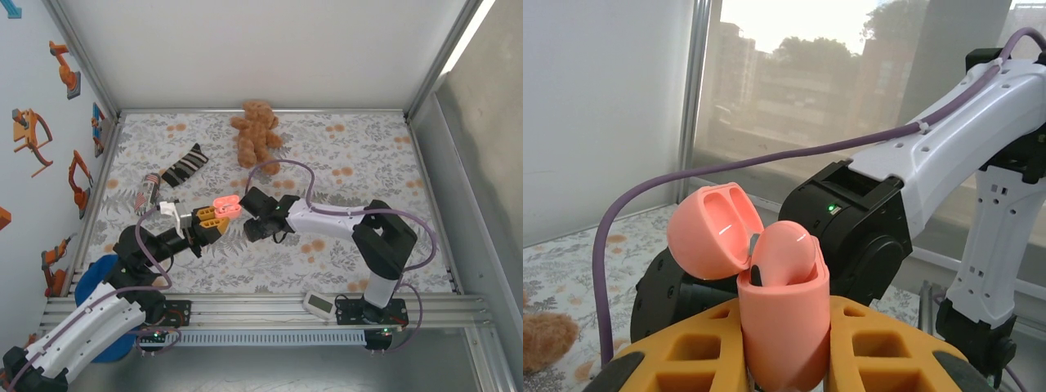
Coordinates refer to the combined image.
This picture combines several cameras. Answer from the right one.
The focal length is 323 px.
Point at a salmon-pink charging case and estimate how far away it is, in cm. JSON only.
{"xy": [784, 327], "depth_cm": 6.6}
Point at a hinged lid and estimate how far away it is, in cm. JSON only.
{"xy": [712, 232], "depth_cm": 6.8}
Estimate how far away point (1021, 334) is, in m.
0.637
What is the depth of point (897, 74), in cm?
75.5
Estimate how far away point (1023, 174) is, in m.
0.316
